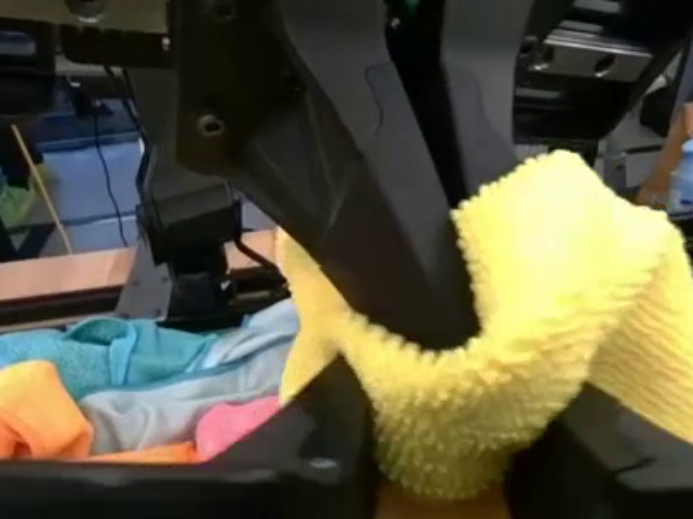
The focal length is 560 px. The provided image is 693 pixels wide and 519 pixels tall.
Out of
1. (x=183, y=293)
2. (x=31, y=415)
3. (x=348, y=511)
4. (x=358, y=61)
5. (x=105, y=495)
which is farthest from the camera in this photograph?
(x=183, y=293)

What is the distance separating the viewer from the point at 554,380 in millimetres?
70

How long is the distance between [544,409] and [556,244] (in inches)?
0.84

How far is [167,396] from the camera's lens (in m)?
0.40

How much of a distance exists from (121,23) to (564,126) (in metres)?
0.12

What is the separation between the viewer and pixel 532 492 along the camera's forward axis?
0.08 meters

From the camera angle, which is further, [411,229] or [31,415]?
[31,415]

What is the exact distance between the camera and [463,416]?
7.3 centimetres

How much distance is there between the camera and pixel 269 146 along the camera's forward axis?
4.27 inches

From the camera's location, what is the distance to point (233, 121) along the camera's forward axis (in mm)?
107

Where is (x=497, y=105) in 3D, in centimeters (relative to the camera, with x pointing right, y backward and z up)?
(2.5, -9.1, 2.5)

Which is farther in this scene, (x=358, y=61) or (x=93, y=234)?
(x=93, y=234)

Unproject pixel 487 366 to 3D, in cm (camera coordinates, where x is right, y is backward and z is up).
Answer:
(1.8, -7.0, -1.4)

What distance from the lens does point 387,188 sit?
0.265 feet

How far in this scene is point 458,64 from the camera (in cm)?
9.1

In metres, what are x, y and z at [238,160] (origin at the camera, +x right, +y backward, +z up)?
(-0.022, -0.114, 0.020)

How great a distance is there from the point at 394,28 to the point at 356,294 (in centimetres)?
4.8

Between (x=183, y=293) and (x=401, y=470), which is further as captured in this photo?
(x=183, y=293)

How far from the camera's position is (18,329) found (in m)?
0.56

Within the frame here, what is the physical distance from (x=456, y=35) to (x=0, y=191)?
8.120 feet

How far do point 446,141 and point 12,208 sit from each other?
2.48 metres

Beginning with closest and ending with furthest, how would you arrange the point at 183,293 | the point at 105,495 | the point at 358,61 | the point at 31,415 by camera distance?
the point at 105,495
the point at 358,61
the point at 31,415
the point at 183,293

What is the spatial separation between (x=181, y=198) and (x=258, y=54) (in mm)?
384
